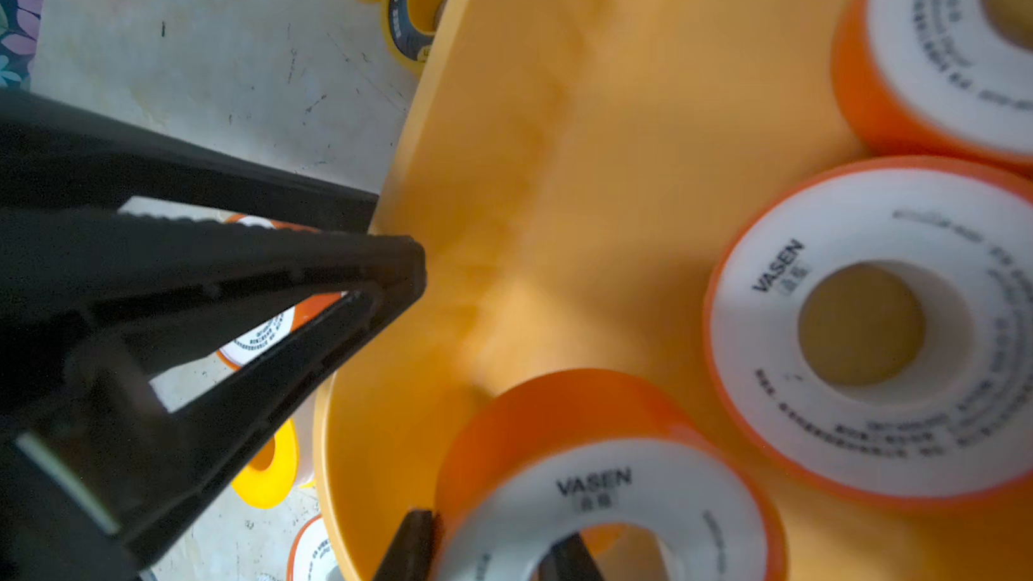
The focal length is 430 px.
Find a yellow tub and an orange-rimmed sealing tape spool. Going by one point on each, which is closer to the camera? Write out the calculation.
Yellow tub: at (627, 106), depth: about 13.5 cm
Orange-rimmed sealing tape spool: at (580, 452), depth: about 6.8 cm
Comparison: 6.8 < 13.5
Closer to the camera: orange-rimmed sealing tape spool
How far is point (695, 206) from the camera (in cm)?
13.0
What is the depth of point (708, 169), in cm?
12.8
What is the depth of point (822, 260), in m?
0.097
